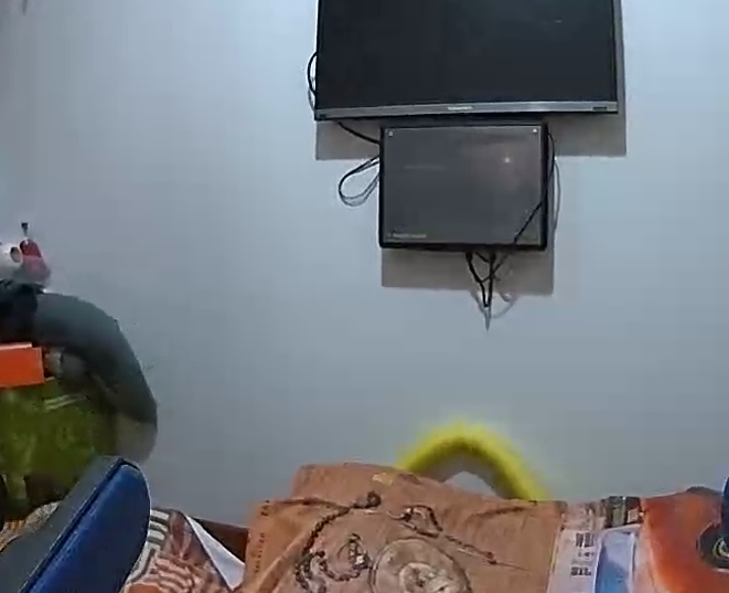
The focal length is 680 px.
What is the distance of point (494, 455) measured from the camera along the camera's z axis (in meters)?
1.594

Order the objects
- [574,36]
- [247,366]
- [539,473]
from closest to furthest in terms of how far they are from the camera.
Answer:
[574,36], [539,473], [247,366]

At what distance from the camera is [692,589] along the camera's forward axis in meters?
0.718

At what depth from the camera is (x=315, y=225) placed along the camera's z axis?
173.8cm

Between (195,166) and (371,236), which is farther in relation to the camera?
(195,166)

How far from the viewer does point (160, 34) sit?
187.1cm

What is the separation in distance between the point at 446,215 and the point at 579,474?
70.4cm

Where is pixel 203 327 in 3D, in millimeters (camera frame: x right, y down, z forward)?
(-447, 86, 1857)

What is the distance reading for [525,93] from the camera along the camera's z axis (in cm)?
147.4

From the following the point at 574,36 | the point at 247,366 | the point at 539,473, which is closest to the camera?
the point at 574,36

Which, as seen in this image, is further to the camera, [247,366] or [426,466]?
[247,366]

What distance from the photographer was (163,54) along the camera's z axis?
186.9 cm

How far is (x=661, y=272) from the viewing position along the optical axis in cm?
147.5

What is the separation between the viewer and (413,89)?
1556 mm

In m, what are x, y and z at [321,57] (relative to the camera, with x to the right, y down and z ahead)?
(-0.114, -0.590, 1.626)

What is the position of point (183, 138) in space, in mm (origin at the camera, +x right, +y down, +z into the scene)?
(-517, -441, 1853)

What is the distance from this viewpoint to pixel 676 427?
148.3cm

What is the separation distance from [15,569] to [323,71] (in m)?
1.651

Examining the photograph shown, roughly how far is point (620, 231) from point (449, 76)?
0.539 metres

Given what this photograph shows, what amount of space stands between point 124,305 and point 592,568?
5.036 ft

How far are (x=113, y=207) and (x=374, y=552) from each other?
4.882 feet

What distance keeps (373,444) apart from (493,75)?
955 millimetres

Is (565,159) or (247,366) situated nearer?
(565,159)
